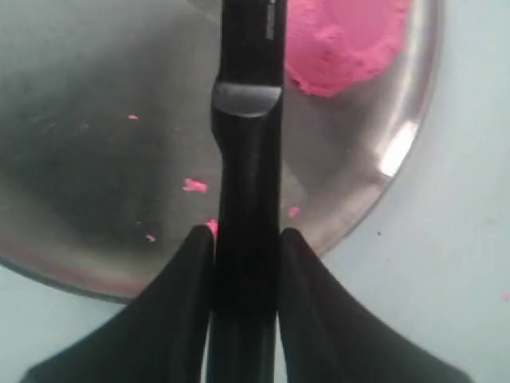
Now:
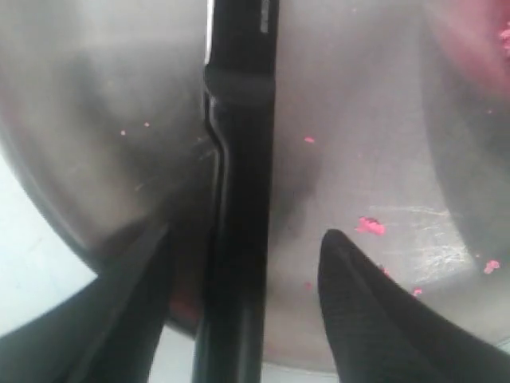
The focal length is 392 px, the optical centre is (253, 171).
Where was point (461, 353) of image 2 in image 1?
on the gripper
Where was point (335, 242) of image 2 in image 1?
on the gripper
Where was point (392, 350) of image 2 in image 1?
on the gripper
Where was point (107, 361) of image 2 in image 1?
on the gripper
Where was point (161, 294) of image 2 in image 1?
on the gripper
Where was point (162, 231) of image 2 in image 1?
on the gripper
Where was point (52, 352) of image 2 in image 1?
on the gripper
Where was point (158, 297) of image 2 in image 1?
on the gripper
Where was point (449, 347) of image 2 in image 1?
on the gripper
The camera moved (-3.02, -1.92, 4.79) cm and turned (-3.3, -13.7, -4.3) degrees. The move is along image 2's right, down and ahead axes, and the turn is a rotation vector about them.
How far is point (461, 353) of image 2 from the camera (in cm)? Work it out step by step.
Match in image 1: it moves with the camera, so can't triangulate
Depth by eye ≈ 6.6 cm
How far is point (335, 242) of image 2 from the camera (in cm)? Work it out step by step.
Match in image 1: it moves with the camera, so can't triangulate
Depth by eye ≈ 11.2 cm
